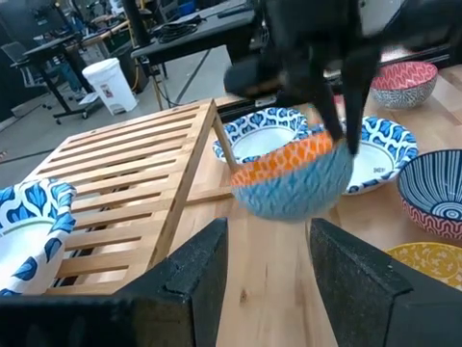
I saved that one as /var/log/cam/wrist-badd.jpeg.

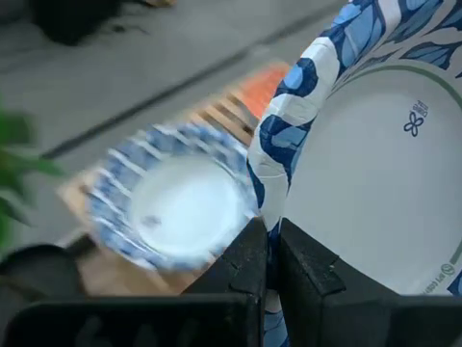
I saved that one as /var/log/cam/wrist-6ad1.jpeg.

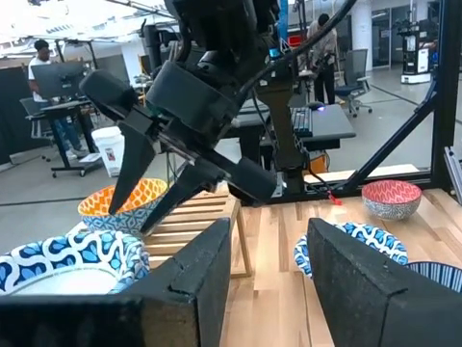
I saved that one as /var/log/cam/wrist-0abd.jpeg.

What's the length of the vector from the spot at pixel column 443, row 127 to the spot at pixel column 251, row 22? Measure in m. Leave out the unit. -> 0.667
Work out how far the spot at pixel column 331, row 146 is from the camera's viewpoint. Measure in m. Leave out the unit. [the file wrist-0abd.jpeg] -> 1.174
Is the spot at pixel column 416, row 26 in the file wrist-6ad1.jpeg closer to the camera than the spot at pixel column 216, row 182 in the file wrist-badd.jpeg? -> Yes
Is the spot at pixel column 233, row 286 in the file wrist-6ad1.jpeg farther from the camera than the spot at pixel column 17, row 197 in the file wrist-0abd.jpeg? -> No
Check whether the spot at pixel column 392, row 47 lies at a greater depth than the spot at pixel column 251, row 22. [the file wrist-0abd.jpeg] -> Yes
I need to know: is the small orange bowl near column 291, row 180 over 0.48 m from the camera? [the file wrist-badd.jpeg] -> No
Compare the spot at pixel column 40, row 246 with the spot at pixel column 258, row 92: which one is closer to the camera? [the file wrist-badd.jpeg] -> spot at pixel column 40, row 246
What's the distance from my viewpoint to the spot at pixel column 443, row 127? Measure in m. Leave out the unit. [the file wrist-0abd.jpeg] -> 0.719
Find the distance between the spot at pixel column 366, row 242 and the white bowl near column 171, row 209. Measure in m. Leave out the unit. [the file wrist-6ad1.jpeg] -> 0.238
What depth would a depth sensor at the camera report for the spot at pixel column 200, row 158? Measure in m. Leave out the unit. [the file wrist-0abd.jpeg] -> 0.259
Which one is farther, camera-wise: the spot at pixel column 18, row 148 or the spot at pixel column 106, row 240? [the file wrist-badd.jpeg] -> spot at pixel column 18, row 148
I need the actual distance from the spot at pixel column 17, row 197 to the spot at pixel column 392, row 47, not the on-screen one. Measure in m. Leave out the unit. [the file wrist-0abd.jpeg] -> 6.280
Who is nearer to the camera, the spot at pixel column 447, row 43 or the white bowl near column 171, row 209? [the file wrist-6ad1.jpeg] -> spot at pixel column 447, row 43
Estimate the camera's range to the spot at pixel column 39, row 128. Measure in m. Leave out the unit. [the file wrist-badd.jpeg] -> 4.407
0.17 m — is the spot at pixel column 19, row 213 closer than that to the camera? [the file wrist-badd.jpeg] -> No
